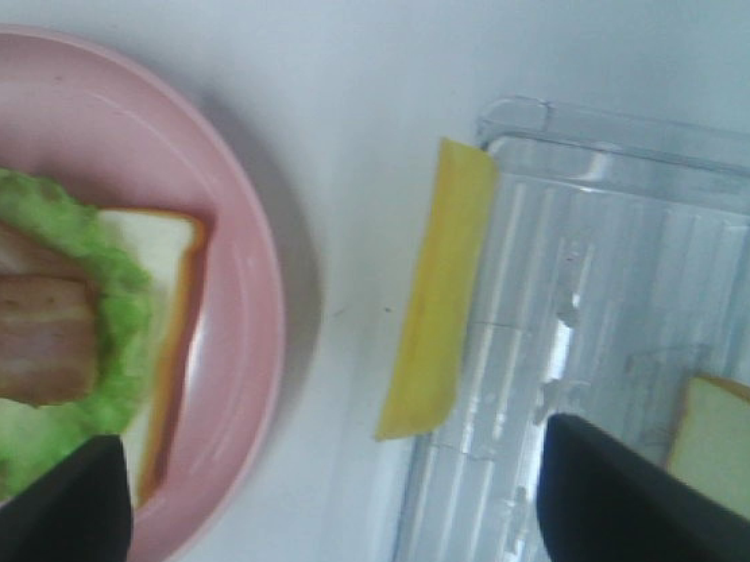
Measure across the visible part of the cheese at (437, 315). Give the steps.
Real span ≈ 8.6 cm
Endpoints: (411, 436), (476, 147)
Span in pixels = sqrt((476 - 411)^2 + (436 - 147)^2) = 296 px
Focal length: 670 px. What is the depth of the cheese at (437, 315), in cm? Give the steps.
Depth = focal length * real span / span in pixels = 670 * 8.6 / 296 = 19.5 cm
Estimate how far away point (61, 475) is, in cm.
10.1
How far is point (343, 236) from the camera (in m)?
0.261
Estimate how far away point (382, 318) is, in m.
0.263
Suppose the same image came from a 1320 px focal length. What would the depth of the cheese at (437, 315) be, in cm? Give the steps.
Depth = focal length * real span / span in pixels = 1320 * 8.6 / 296 = 38.4 cm
